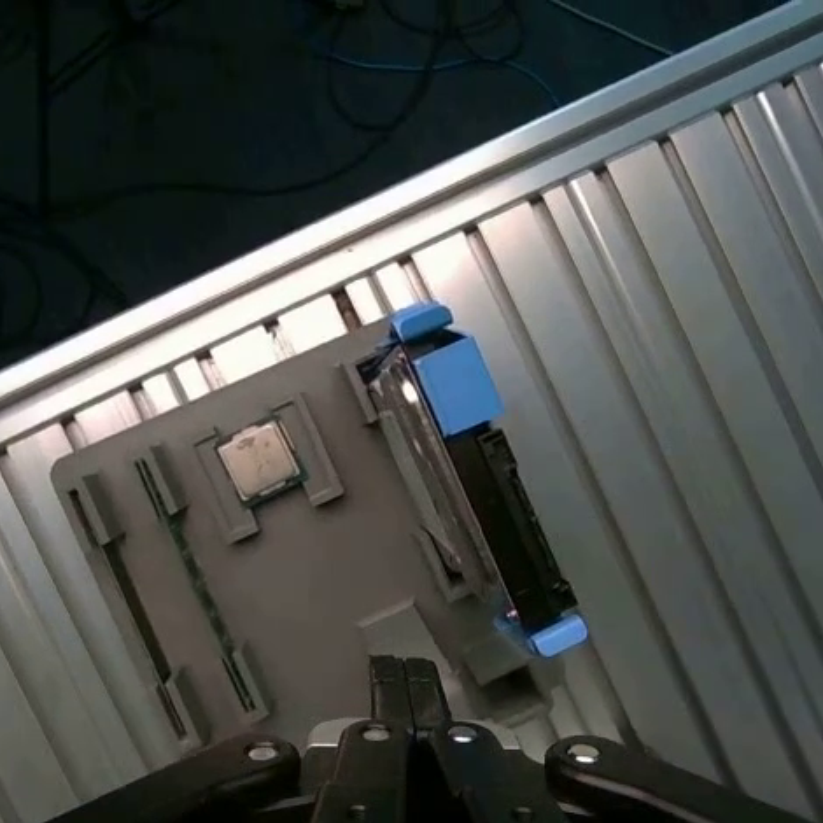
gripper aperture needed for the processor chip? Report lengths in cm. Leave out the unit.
3.4
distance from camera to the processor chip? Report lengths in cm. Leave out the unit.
35.2
